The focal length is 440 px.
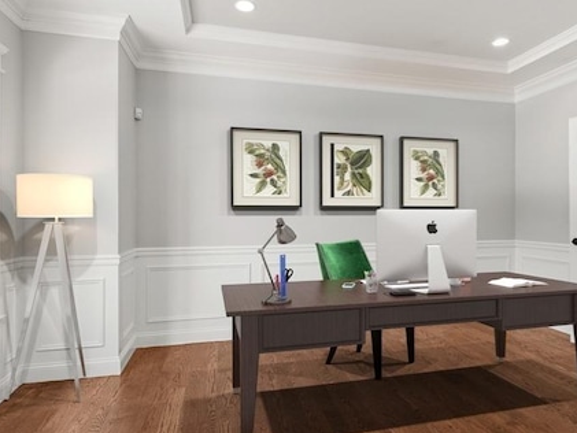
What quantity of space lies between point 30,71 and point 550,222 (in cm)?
467

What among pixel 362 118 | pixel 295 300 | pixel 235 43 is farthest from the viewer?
pixel 362 118

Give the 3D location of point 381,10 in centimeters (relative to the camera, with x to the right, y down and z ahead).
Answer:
(71, -155, 323)

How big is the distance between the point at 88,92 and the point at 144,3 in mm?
748

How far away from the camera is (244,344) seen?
6.93 feet

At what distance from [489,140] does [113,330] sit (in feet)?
13.5

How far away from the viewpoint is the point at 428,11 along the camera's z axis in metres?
3.23

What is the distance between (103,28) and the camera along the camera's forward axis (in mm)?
3323

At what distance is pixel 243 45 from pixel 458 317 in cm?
280

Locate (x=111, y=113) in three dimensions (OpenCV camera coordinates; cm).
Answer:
(-126, -75, 335)

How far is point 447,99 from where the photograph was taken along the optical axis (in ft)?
15.1

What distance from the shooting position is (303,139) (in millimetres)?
4286

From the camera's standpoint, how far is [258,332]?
6.97 ft

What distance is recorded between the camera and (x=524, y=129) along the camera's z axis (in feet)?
15.1

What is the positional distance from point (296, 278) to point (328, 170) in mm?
1099

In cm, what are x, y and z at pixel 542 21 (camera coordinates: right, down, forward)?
(202, -156, 329)

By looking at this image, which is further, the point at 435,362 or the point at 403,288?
the point at 435,362

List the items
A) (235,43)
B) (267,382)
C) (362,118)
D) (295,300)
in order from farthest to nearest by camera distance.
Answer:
(362,118) → (235,43) → (267,382) → (295,300)

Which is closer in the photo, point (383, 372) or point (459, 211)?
point (459, 211)

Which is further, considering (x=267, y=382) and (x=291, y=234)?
(x=267, y=382)

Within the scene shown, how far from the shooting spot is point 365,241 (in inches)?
174

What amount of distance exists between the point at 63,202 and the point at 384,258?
1.97m

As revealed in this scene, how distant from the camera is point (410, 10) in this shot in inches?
127
